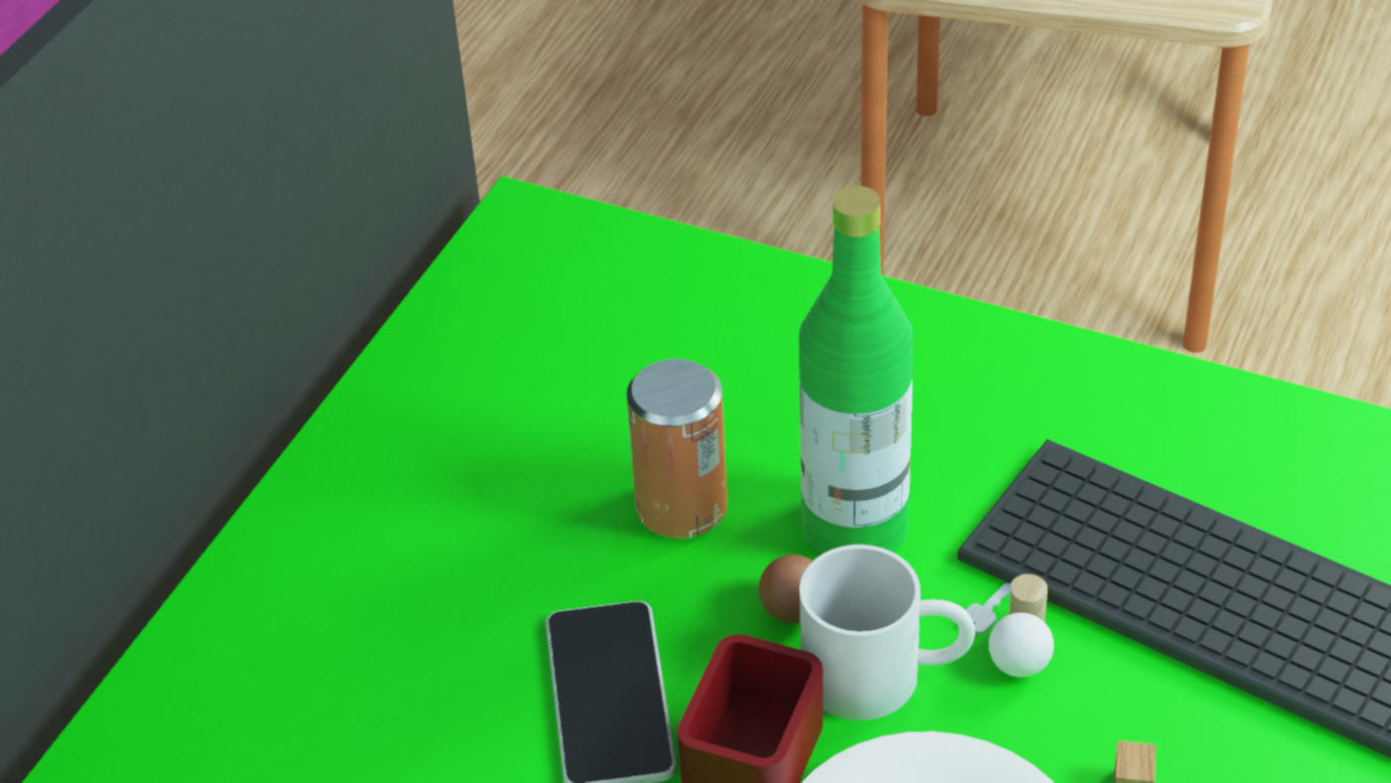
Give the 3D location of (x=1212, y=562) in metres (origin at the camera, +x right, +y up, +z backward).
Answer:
(0.357, -0.118, -1.674)

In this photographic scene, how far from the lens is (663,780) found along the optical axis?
1579mm

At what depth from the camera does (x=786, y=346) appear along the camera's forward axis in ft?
6.149

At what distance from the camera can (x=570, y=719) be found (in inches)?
63.39

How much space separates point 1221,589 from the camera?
1656 mm

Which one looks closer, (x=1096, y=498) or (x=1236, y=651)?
(x=1236, y=651)

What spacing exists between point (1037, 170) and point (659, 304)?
1.242m

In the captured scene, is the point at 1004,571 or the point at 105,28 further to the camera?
the point at 1004,571

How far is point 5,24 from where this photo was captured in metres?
2.902

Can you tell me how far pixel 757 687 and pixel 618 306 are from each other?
1.358 ft

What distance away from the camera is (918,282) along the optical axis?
290.7 centimetres

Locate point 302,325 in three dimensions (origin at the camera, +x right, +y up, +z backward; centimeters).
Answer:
(-30.1, 5.1, -185.8)

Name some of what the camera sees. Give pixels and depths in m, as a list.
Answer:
- mug (866,604): 1.642 m
- bottle (855,392): 1.591 m

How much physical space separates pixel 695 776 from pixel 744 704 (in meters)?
0.088

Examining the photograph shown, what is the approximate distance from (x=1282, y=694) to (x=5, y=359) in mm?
849

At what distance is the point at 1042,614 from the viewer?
164.0cm

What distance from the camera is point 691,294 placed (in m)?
1.922
